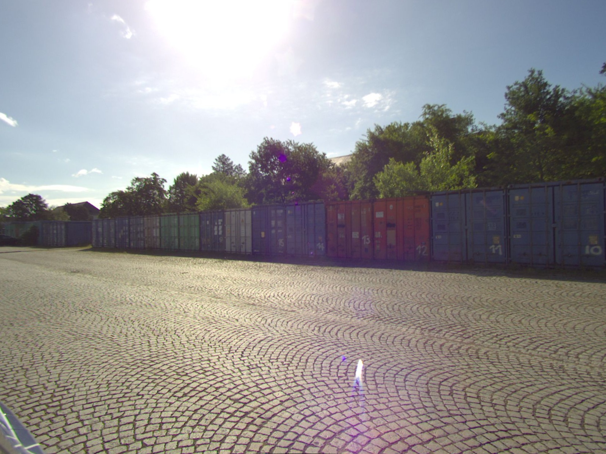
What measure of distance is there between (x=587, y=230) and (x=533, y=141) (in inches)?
734

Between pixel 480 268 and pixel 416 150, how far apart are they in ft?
87.3

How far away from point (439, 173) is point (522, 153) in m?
13.6

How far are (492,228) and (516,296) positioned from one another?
5277 mm

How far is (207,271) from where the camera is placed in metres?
15.0

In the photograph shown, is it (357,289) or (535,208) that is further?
(535,208)

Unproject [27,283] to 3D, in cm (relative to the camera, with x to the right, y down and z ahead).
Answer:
(-891, 177, 1214)

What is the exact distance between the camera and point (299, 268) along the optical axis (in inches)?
580

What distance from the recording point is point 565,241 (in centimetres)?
1132

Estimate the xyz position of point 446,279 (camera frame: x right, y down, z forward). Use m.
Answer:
(3.97, 1.42, 10.48)

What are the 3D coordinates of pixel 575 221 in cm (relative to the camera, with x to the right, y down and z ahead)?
(801, -14, 1114)

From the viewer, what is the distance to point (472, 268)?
12.8 meters

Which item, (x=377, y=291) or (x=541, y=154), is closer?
(x=377, y=291)

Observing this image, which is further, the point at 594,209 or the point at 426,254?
the point at 426,254

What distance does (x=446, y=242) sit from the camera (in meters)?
13.7

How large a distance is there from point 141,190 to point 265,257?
6747 cm

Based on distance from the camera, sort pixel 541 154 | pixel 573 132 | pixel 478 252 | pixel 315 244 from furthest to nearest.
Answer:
1. pixel 541 154
2. pixel 573 132
3. pixel 315 244
4. pixel 478 252

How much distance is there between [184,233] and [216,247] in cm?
358

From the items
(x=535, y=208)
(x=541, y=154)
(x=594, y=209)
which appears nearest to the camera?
(x=594, y=209)

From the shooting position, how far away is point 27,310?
7.55m

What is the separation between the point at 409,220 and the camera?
47.7 feet

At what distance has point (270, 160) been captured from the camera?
47.8m

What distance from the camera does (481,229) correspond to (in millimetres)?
12869
